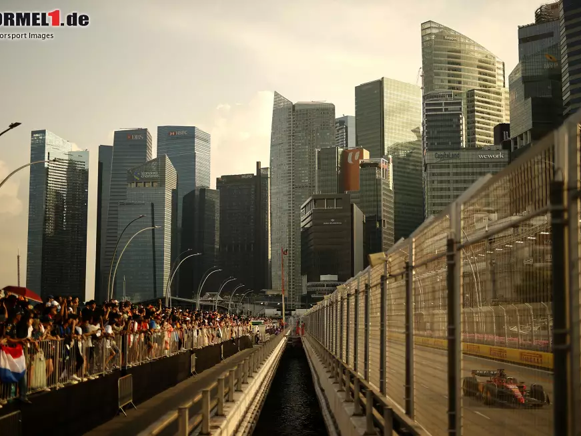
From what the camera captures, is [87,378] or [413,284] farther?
[87,378]

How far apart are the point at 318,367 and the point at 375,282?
48.3 feet

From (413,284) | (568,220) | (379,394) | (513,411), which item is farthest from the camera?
(379,394)

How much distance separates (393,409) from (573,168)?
5.74 metres

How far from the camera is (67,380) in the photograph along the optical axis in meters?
14.7

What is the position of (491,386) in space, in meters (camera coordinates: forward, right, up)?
(5.76, 1.57, -1.31)

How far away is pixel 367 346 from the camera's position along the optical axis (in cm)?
1527

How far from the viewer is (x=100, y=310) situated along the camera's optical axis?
760 inches

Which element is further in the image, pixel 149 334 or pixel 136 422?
pixel 149 334

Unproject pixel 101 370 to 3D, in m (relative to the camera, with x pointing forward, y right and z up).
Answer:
(17.10, -4.36, -3.50)

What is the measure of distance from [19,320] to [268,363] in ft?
74.6

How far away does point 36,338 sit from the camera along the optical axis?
14.2 m

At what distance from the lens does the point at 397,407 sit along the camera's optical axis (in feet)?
35.8

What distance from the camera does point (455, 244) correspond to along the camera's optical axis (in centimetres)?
703

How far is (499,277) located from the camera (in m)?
5.46

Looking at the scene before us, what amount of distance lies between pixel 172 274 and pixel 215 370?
122 feet

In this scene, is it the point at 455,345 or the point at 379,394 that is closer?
the point at 455,345

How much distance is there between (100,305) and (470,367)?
56.0ft

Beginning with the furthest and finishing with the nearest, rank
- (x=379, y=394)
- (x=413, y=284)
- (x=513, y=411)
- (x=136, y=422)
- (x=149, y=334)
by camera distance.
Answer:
(x=149, y=334) > (x=136, y=422) > (x=379, y=394) > (x=413, y=284) > (x=513, y=411)

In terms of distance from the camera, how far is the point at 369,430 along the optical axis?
9830mm

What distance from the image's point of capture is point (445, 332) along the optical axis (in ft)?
24.7

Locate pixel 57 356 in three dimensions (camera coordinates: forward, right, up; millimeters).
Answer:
(14128, -4424, -2624)

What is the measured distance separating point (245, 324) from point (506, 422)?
69228mm
